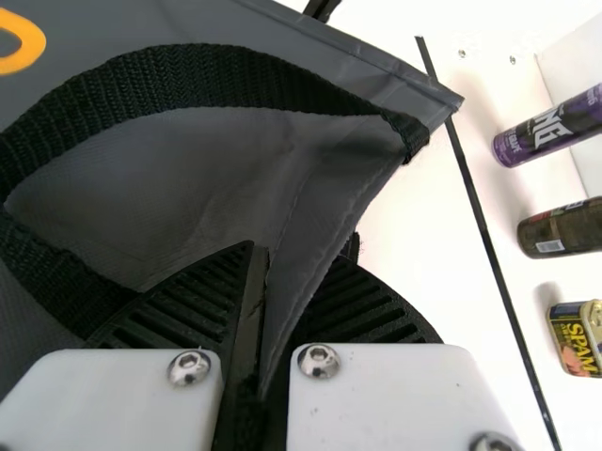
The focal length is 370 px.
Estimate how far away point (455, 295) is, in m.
0.439
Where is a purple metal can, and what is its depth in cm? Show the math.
Pixel: (547, 126)
Edges: (544, 112), (562, 149)
Span in pixels = √((562 − 544)² + (149 − 112)²) = 41 px
Actual span ≈ 5.5 cm
Distance = focal length × actual span ÷ span in pixels = 370 × 5.5 ÷ 41 = 49.6 cm
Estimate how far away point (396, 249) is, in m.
0.416
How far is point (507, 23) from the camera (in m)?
0.560
